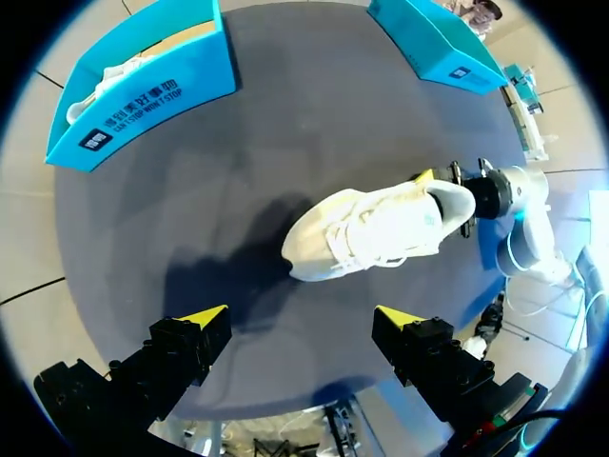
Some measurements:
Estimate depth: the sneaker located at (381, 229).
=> About 8.3 inches.
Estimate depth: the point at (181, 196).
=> About 10.5 inches.
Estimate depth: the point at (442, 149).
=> About 12.8 inches.
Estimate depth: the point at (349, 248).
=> About 8.5 inches.
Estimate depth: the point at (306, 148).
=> About 11.3 inches.
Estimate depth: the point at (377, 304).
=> About 12.6 inches.
